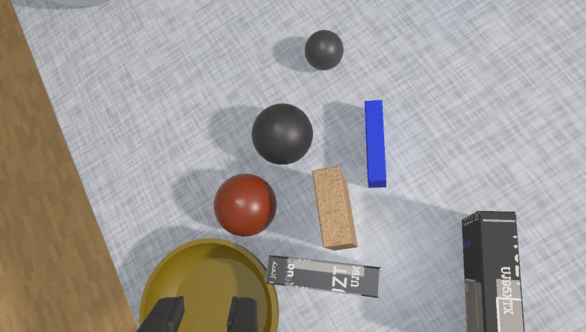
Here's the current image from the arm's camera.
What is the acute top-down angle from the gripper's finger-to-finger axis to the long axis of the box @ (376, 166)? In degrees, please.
90

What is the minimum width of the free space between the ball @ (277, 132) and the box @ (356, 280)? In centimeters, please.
5.7

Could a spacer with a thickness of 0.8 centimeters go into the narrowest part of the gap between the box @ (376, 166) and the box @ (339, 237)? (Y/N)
Y.

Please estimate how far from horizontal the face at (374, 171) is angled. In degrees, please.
0

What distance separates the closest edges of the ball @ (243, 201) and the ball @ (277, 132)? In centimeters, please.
1.2

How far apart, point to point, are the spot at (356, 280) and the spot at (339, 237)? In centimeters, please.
2.3

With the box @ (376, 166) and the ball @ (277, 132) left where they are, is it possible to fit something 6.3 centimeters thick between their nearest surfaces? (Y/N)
N.

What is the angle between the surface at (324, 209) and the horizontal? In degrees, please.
0

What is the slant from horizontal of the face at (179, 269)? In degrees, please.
56

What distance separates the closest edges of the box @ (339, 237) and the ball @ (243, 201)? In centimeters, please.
3.0

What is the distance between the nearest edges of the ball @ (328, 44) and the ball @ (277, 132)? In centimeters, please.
3.4

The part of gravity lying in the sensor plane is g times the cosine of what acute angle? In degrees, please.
72

